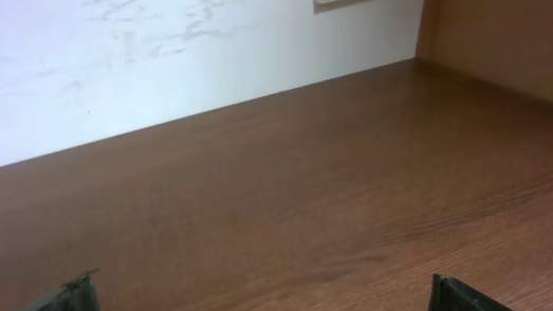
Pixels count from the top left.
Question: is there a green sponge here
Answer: No

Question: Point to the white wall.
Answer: (144, 52)

